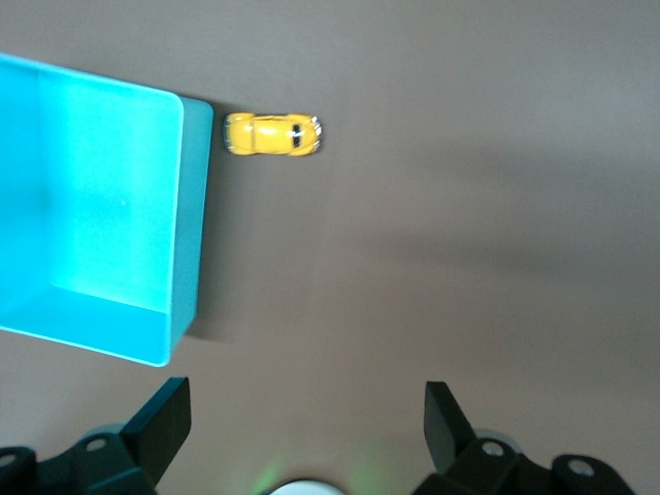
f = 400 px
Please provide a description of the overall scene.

A bright blue open-topped container and a small yellow toy car rest on a plain greyish-brown surface. The container extends past the left edge of the image, with the car just to its right. Black gripper parts are visible in the two lower corners, and part of a white rounded object appears at the bottom edge.

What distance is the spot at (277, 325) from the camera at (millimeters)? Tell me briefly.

570 millimeters or so.

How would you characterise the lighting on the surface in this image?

Uneven, with soft shadows and brighter patches.

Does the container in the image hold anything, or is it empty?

It appears to be empty.

